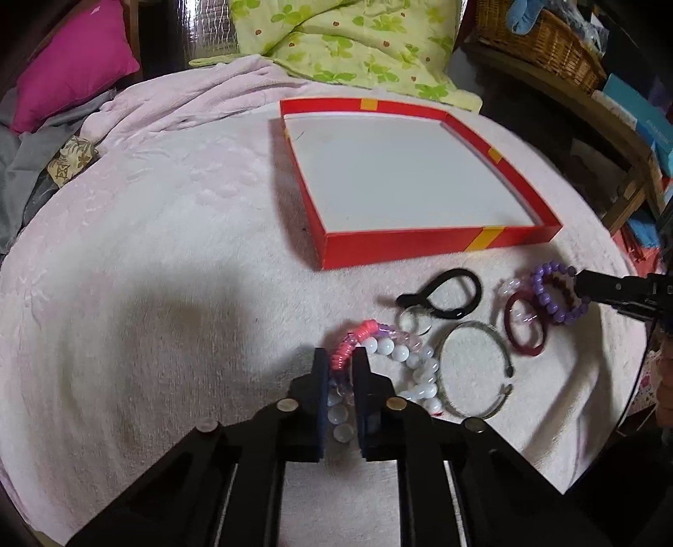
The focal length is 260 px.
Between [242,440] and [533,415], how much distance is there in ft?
0.572

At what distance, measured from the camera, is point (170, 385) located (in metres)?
0.110

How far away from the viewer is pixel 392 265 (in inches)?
6.66

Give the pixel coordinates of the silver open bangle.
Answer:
(475, 370)

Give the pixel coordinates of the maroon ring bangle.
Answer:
(526, 332)

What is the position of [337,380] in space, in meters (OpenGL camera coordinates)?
(0.001, -0.044, -0.119)

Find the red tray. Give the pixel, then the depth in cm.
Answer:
[420,248], 16.4 cm

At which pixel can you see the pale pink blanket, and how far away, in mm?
[168,253], 155 mm

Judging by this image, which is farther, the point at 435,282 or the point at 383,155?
the point at 383,155

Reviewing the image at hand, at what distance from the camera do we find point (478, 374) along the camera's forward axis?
13.4cm

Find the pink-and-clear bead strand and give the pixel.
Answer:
(357, 337)

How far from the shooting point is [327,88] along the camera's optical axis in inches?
17.06

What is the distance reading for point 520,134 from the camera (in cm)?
71.3

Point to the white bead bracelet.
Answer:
(414,376)

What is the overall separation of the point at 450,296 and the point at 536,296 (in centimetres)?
8.5

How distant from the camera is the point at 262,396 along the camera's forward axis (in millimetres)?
116

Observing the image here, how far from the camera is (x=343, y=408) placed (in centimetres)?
11.5

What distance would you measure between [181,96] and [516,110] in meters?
1.180

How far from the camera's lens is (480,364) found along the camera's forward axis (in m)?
0.137

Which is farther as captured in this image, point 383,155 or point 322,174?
point 383,155

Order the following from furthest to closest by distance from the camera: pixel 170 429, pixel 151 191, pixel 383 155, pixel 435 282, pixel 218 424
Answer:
pixel 383 155 > pixel 151 191 > pixel 435 282 > pixel 170 429 > pixel 218 424

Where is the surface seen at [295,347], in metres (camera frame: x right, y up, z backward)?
(-0.022, -0.031, -0.133)

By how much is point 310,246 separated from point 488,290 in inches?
5.22
